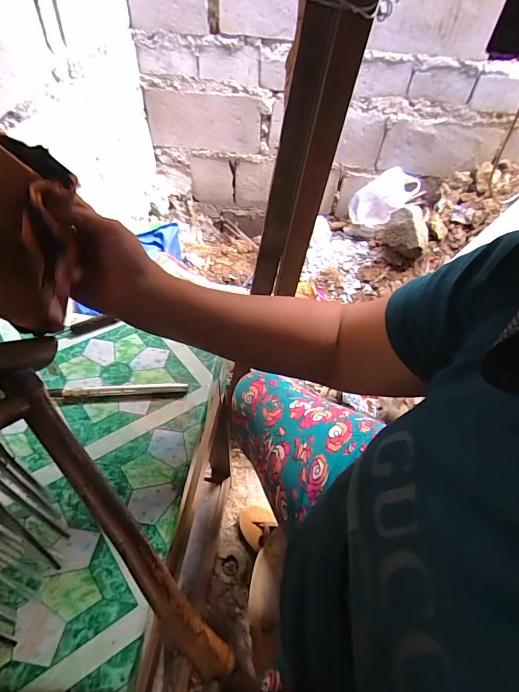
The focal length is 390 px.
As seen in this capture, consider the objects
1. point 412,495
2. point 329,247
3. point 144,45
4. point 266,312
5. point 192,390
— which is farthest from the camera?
point 329,247

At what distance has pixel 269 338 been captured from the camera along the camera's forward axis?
15.83 inches

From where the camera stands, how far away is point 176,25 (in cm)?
113.9

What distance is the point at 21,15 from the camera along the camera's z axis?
0.729 meters

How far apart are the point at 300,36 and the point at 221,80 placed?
91.4 centimetres

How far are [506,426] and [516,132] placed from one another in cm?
150.3

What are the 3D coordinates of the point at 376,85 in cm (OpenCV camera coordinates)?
(37.2, -82.6, 122.2)

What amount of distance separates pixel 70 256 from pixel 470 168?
1.508 meters

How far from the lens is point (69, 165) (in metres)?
0.950

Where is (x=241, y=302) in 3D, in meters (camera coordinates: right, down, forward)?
(-0.019, -0.046, 0.407)

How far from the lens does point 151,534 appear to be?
398mm

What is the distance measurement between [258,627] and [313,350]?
38.9 cm

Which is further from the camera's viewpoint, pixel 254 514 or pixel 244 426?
pixel 254 514

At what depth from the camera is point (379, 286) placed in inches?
52.53

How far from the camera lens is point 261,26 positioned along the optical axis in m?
1.145

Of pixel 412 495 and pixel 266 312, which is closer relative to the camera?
pixel 412 495

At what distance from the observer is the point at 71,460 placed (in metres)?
0.299

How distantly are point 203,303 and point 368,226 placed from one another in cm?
121.5

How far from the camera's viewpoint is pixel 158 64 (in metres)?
1.205

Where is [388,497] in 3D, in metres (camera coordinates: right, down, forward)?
(0.091, 0.107, 0.272)

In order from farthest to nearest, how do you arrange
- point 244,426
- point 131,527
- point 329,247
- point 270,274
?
point 329,247 > point 270,274 > point 244,426 > point 131,527

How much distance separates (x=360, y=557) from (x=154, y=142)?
146.3 centimetres

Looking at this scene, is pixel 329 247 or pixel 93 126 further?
pixel 329 247
